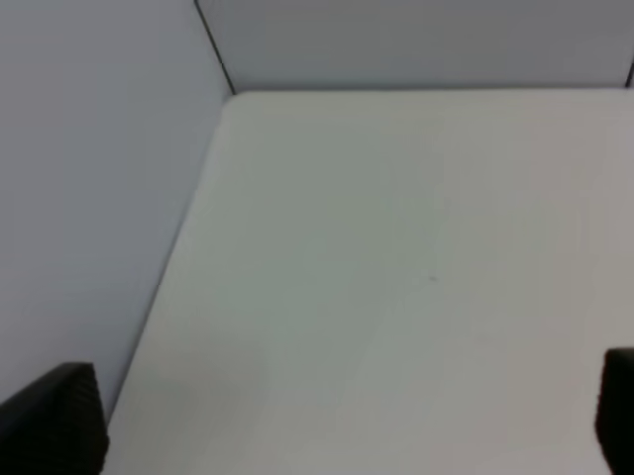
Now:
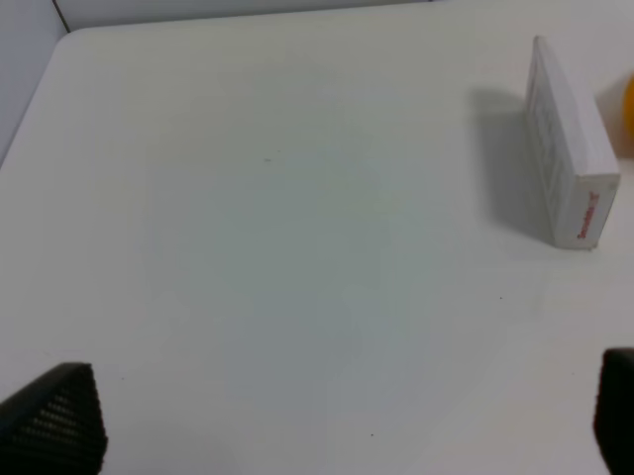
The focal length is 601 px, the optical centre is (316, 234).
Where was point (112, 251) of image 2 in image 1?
[269, 384]
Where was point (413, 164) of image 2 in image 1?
[606, 318]
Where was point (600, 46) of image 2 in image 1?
out of view
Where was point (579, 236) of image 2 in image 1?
out of view
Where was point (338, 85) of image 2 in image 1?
[515, 191]
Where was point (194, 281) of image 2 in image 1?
[354, 439]
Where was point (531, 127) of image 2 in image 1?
out of view
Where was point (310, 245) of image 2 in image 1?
[482, 414]
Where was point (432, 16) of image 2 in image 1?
[631, 103]
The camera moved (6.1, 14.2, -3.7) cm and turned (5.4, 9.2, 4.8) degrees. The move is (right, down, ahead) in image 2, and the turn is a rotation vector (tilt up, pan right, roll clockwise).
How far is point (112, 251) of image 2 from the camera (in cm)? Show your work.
Match in image 1: (269, 384)
Lens distortion: small
Without the rotation = (269, 384) rotated by (-5.4, -9.2, -4.8) degrees = (183, 458)
Shift in y = 458 - 251 = 207 px
Pixels from centre = 458 - 234 = 224 px
Depth = (focal length * move down - pixels from centre * move ahead) / shift = (601 * 14.2 - 224 * (-3.7)) / 207 = (8534.2 - (-828.8)) / 207 = 9363 / 207 = 45.2 cm
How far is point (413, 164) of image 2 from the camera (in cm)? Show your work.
Match in image 1: (606, 318)
Lens distortion: small
Without the rotation = (606, 318) rotated by (-5.4, -9.2, -4.8) degrees = (506, 350)
Shift in y = 350 - 164 = 186 px
Pixels from centre = 350 - 234 = 116 px
Depth = (focal length * move down - pixels from centre * move ahead) / shift = (601 * 14.2 - 116 * (-3.7)) / 186 = (8534.2 - (-429.2)) / 186 = 8963.4 / 186 = 48.2 cm
